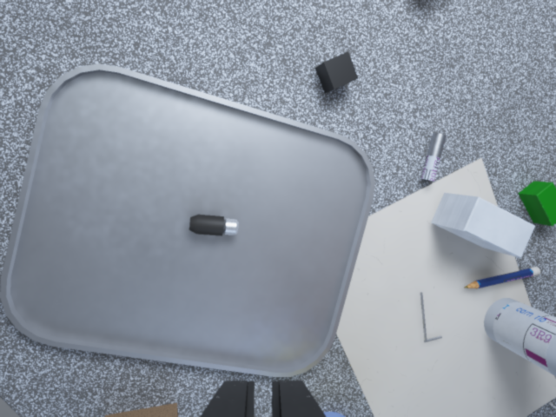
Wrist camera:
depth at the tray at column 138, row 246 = 15.0 in
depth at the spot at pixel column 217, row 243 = 15.7 in
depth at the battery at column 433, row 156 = 16.9 in
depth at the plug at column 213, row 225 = 14.8 in
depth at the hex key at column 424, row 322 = 18.1 in
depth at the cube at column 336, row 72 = 15.0 in
